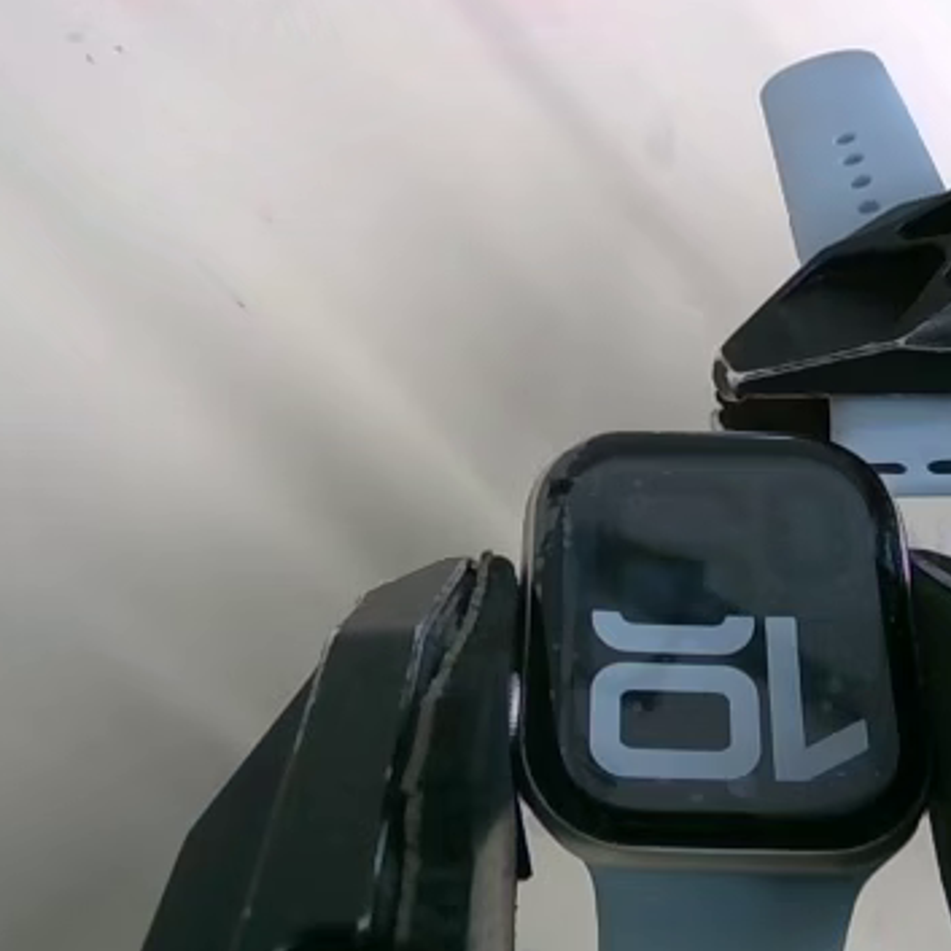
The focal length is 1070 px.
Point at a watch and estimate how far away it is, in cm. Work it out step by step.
Position in the image: (720, 744)
Endpoints: (529, 798), (922, 798)
Size in the image = 922 - 529 = 393 px
Real size ≈ 3.1 cm
Distance from the camera = focal length * real size / size in the image = 1070 * 3.1 / 393 = 8.4 cm
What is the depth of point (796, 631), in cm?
9.0
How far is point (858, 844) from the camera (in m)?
0.08
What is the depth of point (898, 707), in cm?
8.7
